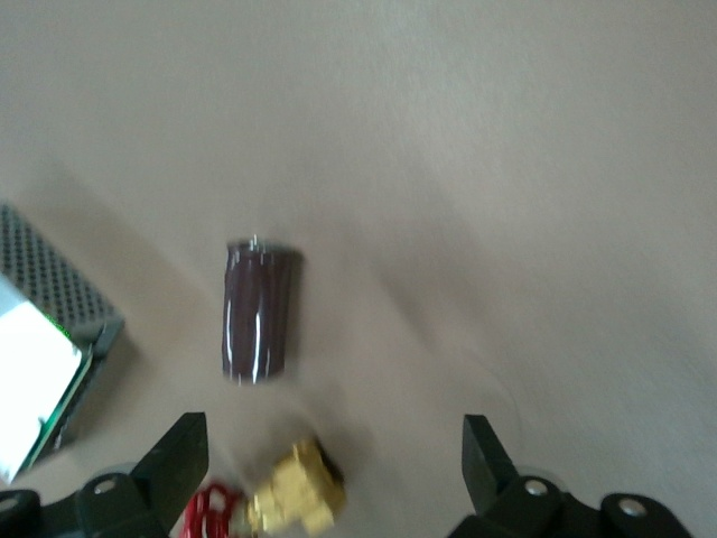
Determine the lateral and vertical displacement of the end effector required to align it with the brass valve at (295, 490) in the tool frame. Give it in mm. 21 to the left and 42 down
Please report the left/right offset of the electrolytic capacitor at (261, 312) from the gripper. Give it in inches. 1.4 to the left
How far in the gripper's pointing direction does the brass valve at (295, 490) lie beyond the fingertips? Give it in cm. 3.4
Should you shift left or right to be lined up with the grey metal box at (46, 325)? left
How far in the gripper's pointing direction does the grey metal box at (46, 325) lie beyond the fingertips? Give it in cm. 5.1
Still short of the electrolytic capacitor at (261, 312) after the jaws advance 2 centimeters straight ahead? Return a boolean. true
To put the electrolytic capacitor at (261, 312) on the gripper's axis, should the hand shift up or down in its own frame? up
